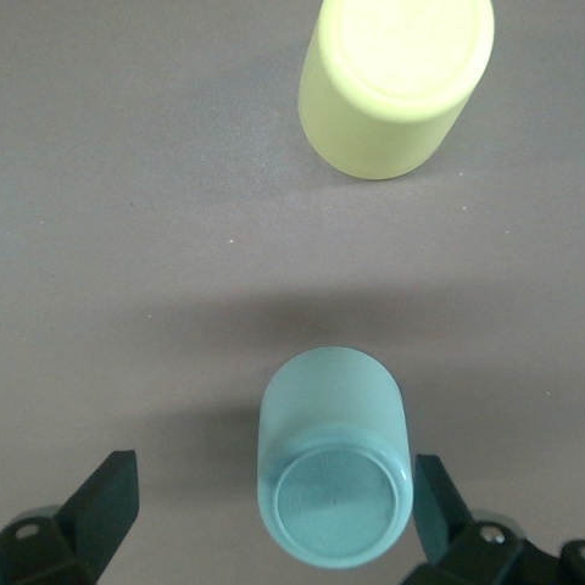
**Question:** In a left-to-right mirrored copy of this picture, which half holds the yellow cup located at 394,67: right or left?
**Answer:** left

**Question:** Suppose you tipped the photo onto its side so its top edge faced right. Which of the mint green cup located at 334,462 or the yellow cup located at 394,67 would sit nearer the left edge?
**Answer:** the mint green cup

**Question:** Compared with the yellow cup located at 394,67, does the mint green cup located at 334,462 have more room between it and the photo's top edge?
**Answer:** yes

